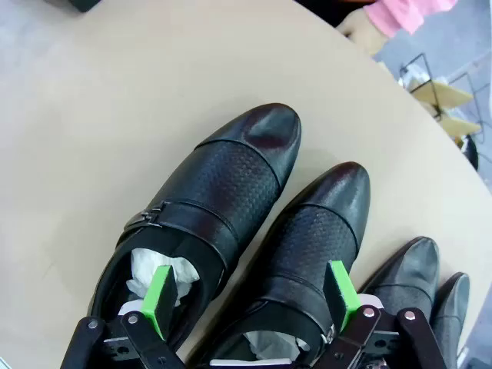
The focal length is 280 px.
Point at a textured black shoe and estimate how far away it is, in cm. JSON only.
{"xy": [207, 211], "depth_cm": 18.7}
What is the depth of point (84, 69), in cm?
26.0
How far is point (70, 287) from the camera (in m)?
0.226
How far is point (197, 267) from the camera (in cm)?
16.2
